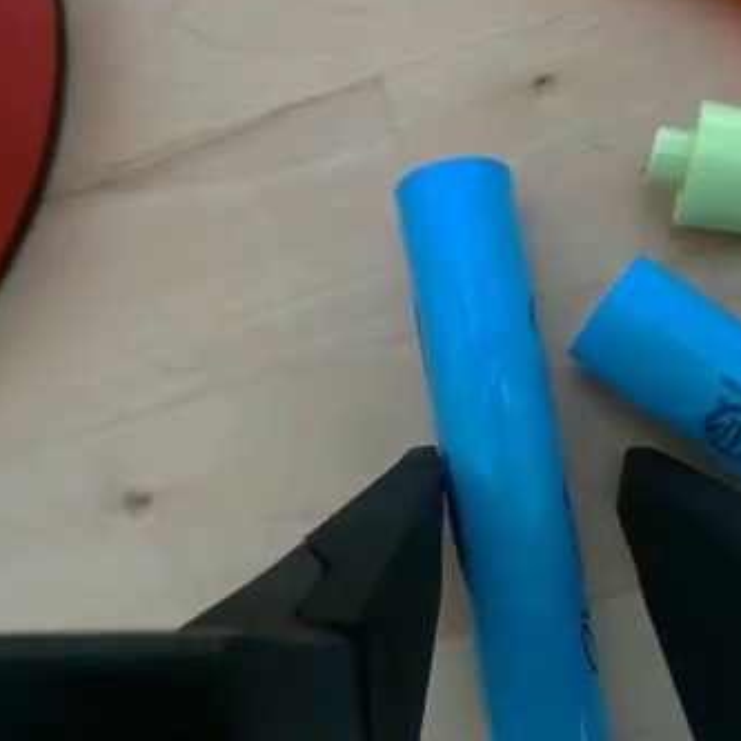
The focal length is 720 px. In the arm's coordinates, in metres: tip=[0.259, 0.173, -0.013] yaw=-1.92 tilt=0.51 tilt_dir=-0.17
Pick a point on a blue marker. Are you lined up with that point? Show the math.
Blue marker: at (490, 386)
Where the gripper would land: (528, 474)
Offset right in the picture ~ -0.006 m
Offset up in the picture ~ 0.013 m
Picture right, in the arm's axes = (cos(yaw), sin(yaw)) = (cos(-1.92), sin(-1.92)) = (-0.342, -0.940)
Picture up, in the arm's axes = (-sin(yaw), cos(yaw)) = (0.940, -0.342)
Move = offset right * picture right + offset up * picture up = -0.006 * (-0.342, -0.940) + 0.013 * (0.940, -0.342) = (0.014, 0.001) m
Goal = tip + move = (0.259, 0.173) + (0.014, 0.001) = (0.273, 0.174) m
Distance to move = sqrt(0.014**2 + 0.001**2) = 0.014 m
Lined up (within 0.02 m)? 0.014 < 0.02, so yes
